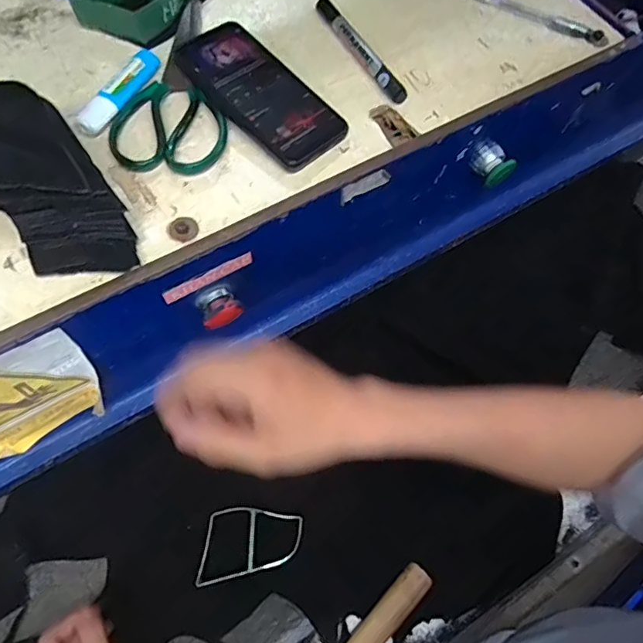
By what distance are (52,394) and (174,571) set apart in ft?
0.836

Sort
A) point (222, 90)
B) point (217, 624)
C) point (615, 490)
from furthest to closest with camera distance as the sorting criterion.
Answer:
point (217, 624)
point (222, 90)
point (615, 490)

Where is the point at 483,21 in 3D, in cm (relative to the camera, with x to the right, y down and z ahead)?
(16.7, -31.1, 51.7)

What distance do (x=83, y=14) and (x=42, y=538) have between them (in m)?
0.540

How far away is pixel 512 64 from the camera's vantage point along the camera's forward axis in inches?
19.48

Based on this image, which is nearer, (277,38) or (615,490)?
(615,490)

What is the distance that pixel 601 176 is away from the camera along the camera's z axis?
738 mm

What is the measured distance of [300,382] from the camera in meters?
0.358

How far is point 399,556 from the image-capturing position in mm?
598

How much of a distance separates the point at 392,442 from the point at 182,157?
0.965ft

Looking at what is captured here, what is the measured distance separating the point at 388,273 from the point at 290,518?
11.97 inches

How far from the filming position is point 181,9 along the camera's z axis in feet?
1.570

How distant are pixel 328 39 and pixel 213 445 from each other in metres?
0.399

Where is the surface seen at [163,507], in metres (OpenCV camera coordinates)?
(-0.181, 0.213, 0.580)

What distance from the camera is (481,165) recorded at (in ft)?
1.751

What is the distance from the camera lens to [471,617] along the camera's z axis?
589mm

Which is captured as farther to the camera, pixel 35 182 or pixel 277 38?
pixel 277 38

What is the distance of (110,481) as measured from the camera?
0.573 m

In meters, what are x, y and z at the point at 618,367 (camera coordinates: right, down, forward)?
(0.414, 0.064, 0.705)

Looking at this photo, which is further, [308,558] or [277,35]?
[308,558]

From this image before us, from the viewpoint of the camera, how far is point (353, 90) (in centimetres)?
47.1

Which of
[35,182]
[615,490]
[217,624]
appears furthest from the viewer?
[217,624]

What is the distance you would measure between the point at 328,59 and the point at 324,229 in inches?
6.68
